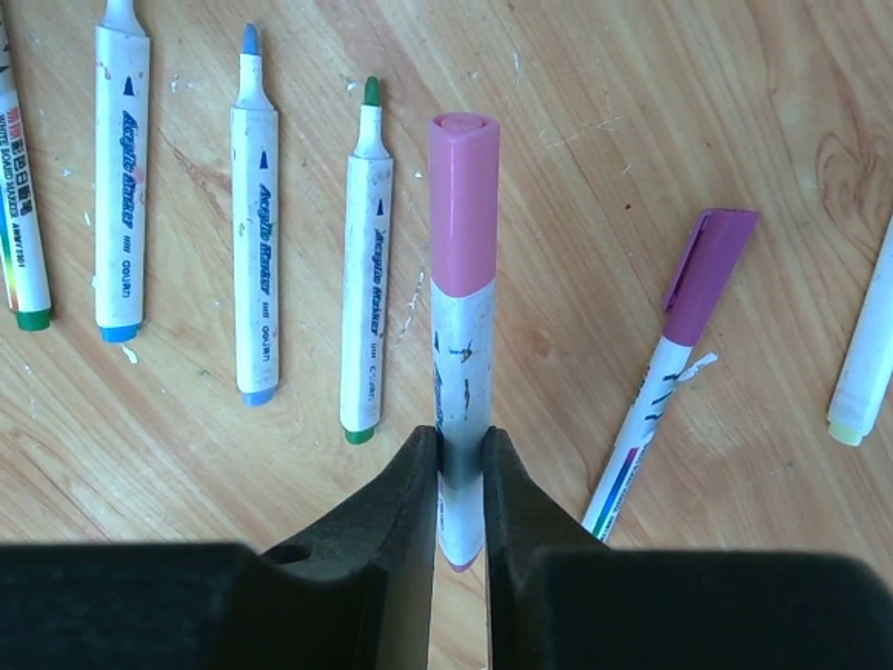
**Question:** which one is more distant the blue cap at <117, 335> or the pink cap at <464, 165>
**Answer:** the blue cap

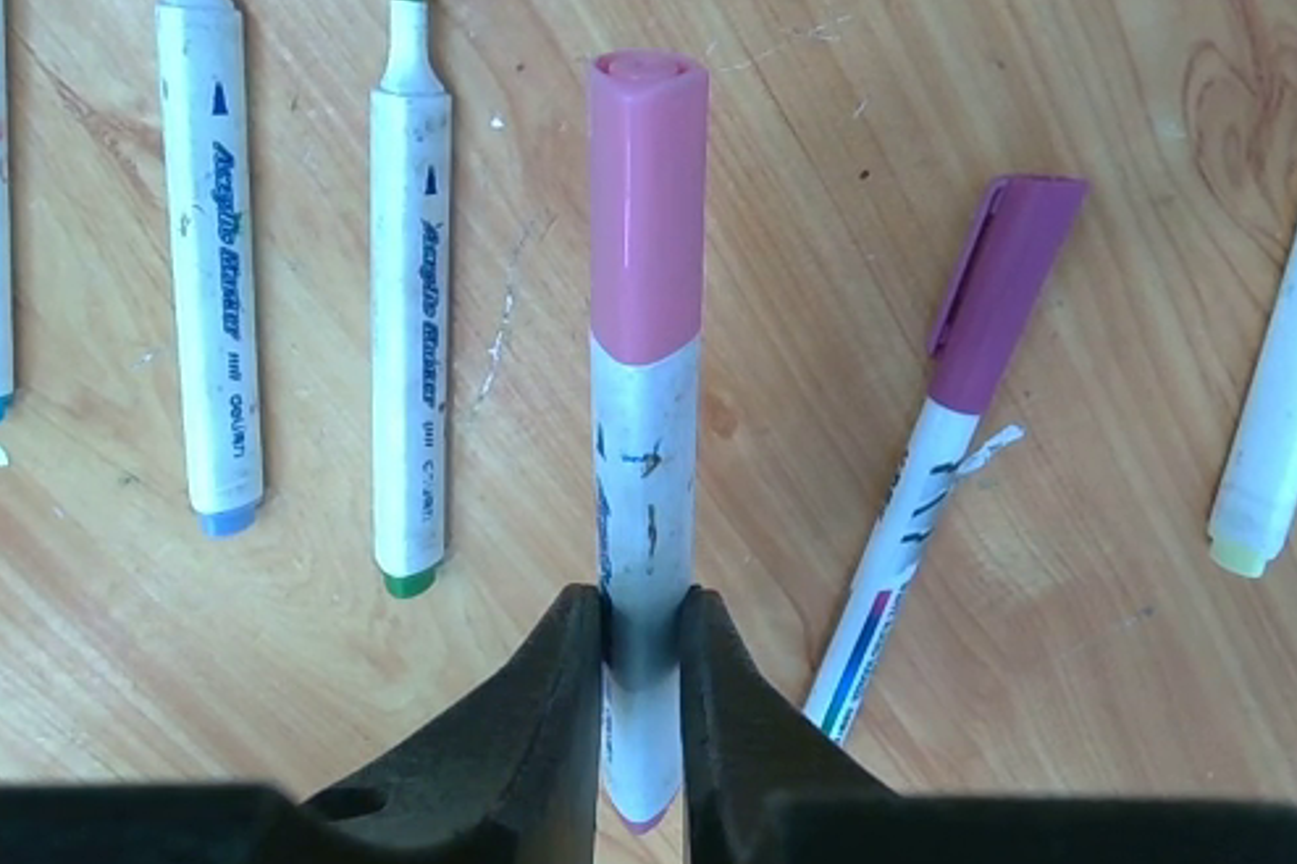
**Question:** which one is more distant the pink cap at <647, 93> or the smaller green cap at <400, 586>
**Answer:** the smaller green cap

